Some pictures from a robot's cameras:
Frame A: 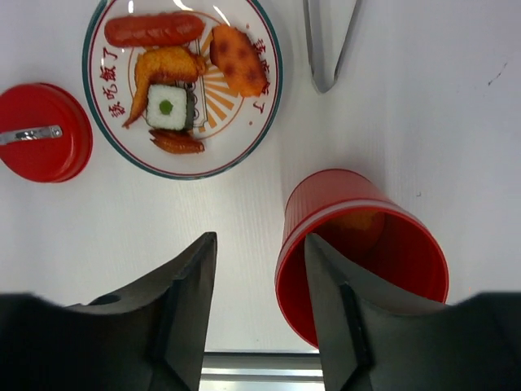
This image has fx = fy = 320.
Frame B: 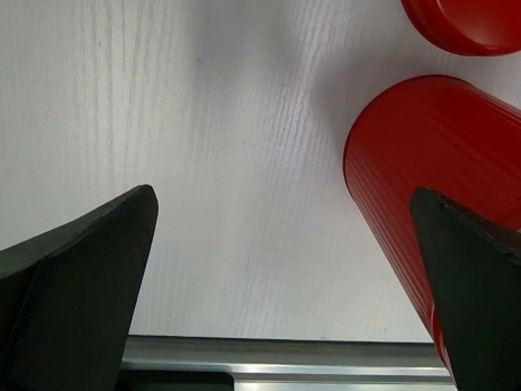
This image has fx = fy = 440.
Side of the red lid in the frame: right.
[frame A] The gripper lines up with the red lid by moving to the left.
